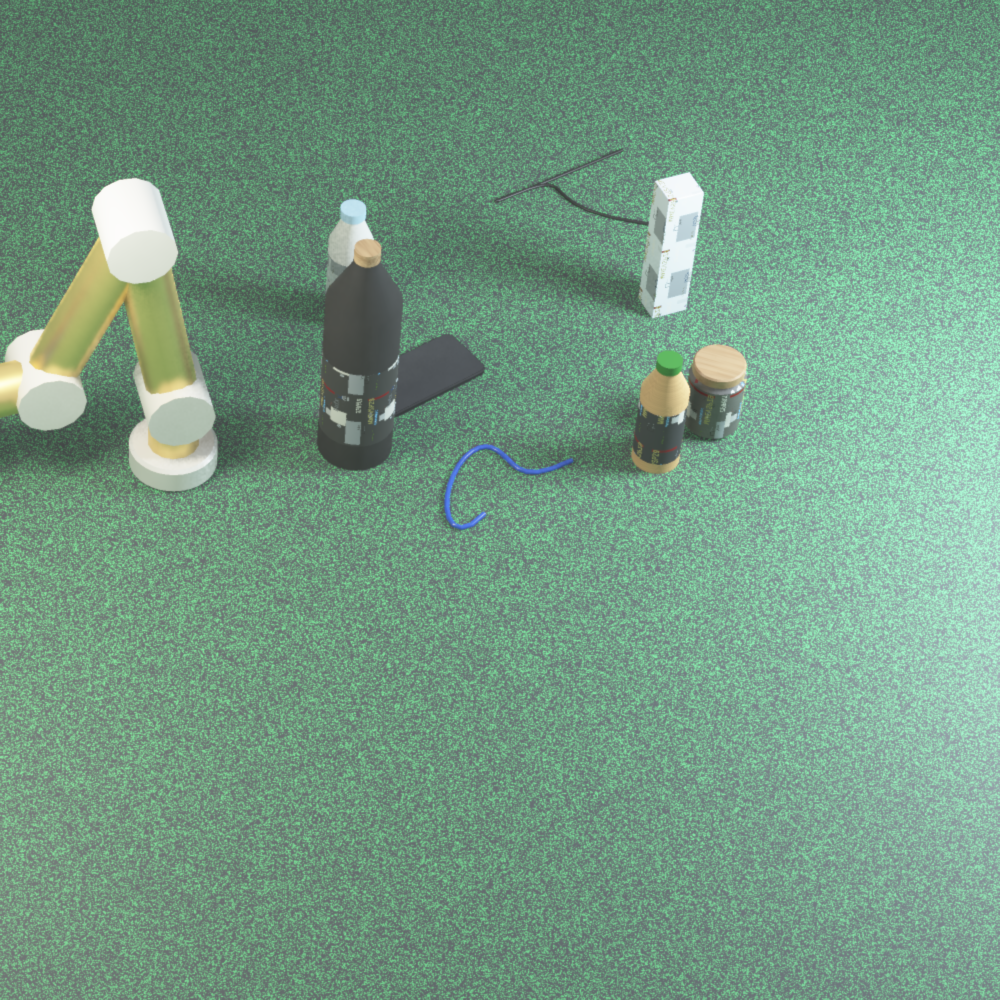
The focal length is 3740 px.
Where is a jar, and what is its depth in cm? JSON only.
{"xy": [716, 391], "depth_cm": 436.6}
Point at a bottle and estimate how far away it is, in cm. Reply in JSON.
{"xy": [360, 363], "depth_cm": 422.1}
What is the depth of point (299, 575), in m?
4.227
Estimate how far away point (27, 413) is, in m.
4.190
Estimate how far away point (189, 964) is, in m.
3.845
